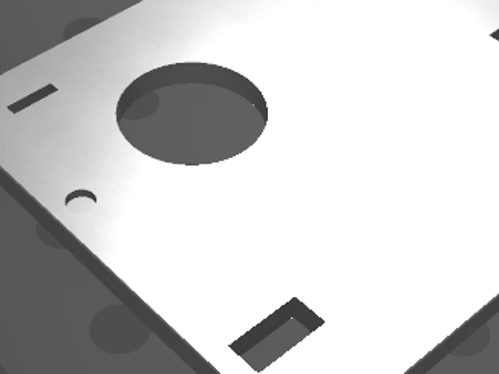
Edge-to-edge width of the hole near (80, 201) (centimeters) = 1 cm
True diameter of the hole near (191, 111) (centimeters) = 5 cm
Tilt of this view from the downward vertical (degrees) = 44°
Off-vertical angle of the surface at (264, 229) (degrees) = 90°
